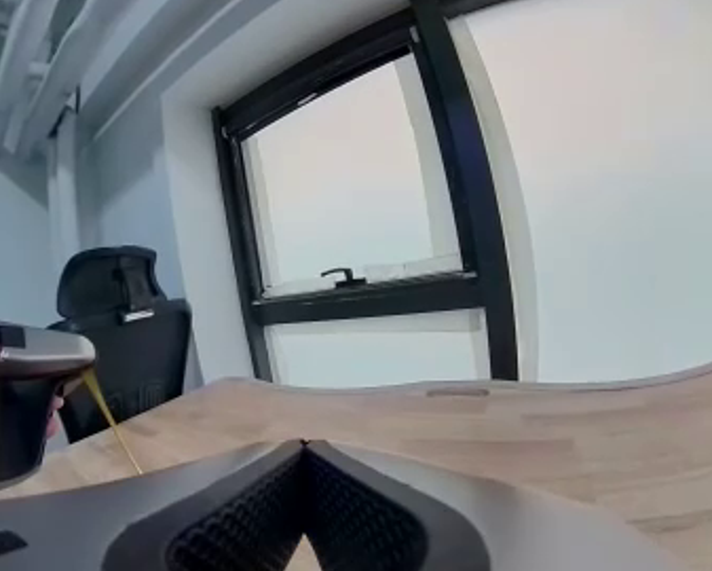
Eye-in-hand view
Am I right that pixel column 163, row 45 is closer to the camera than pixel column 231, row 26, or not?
no
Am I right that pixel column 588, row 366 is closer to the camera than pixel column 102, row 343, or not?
no
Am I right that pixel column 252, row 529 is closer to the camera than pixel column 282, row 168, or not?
yes
